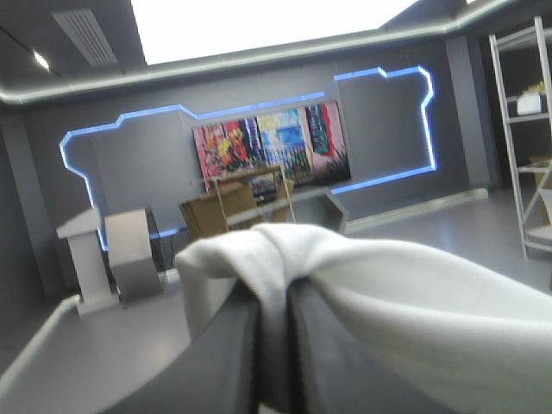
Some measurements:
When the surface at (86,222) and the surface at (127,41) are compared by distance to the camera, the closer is the surface at (127,41).
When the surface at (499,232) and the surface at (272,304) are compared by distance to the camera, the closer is the surface at (272,304).
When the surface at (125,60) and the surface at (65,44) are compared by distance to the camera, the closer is the surface at (65,44).
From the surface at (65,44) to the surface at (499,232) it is 4.58 m.
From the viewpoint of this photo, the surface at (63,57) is 4.07 m away.
